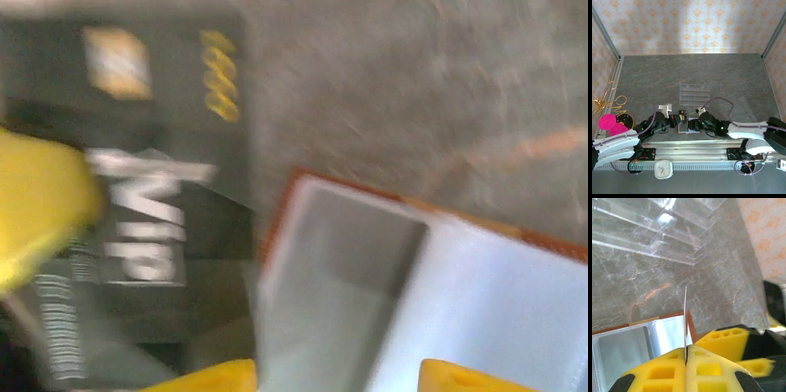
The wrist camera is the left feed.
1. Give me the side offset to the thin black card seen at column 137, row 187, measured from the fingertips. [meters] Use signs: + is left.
0.044
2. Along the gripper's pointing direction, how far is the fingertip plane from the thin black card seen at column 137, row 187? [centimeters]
1.5
